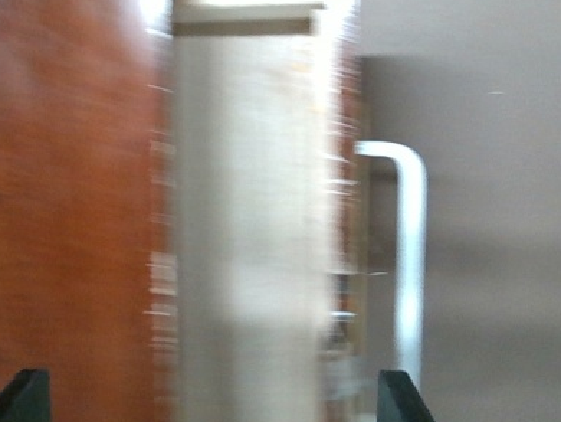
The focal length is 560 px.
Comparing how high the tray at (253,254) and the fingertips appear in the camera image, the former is higher.
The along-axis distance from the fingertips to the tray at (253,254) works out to 5.6 inches.
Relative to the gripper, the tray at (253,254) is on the right.
